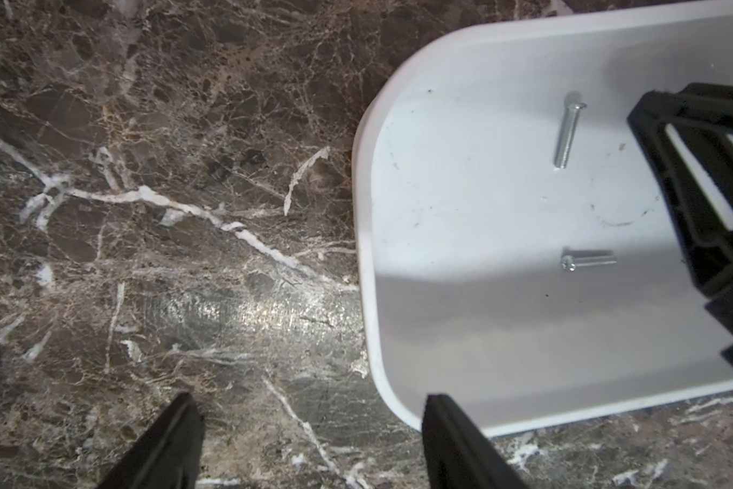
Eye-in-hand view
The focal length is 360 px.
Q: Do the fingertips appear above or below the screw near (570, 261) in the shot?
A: below
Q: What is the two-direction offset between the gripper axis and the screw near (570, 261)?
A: 15.0 centimeters right; 3.3 centimeters down
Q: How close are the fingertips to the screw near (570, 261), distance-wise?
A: 19.1 centimeters
